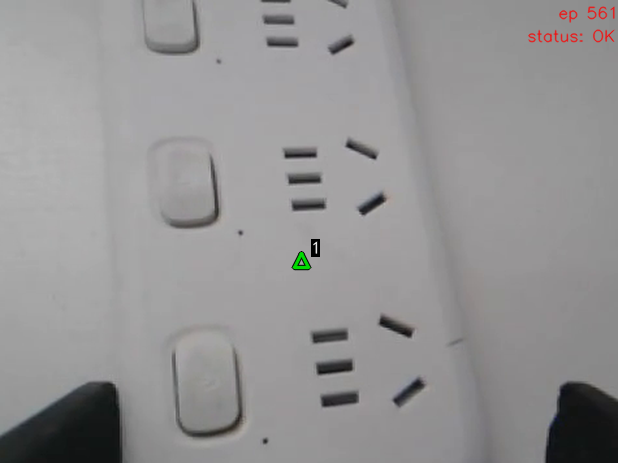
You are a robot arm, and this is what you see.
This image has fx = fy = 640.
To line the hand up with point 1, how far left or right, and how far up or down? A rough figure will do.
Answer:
left: 9 millimetres / up: 31 millimetres
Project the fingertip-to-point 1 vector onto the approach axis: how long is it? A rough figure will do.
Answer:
21 millimetres
